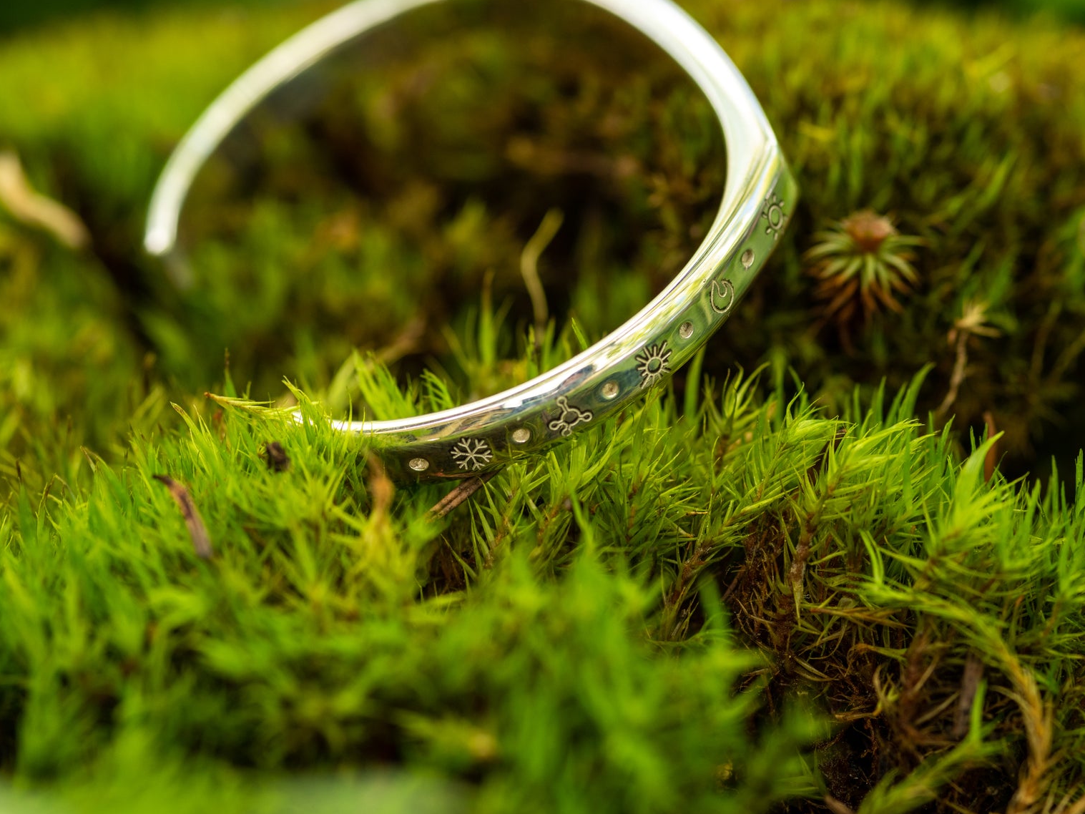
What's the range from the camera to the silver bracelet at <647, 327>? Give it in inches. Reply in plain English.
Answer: It's 4.0 inches away.
